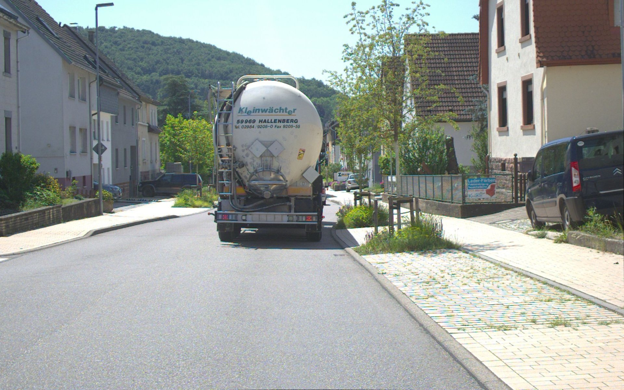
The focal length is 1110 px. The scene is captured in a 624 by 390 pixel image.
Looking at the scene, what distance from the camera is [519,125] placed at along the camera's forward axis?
3838cm

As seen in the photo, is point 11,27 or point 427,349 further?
point 11,27

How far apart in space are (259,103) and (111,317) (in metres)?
13.3

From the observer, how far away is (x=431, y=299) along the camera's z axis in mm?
13364

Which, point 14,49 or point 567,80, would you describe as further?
point 14,49

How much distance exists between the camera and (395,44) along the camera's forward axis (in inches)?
862

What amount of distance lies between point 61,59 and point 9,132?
13.2 metres

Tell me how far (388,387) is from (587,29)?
26703 millimetres

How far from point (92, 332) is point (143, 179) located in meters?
70.1

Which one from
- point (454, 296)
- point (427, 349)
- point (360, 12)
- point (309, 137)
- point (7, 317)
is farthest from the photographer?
point (309, 137)

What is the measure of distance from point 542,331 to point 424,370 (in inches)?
83.5

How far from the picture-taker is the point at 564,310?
1189 centimetres

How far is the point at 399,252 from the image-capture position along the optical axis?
839 inches

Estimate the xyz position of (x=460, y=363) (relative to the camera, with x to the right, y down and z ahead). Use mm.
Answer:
(1216, 1387, 9003)

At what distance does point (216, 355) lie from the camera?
31.2 feet

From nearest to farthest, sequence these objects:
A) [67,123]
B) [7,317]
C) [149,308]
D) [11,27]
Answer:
[7,317]
[149,308]
[11,27]
[67,123]

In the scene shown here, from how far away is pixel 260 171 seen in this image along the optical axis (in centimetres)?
2456

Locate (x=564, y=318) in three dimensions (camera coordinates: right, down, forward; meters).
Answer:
(2.58, 1.28, 11.28)

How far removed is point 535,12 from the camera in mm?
35955

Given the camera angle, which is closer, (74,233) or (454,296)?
(454,296)

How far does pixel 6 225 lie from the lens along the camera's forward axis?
92.5 feet

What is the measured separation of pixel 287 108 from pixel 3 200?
11511mm

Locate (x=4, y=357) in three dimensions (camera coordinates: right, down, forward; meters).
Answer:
(-2.51, 1.36, 9.16)
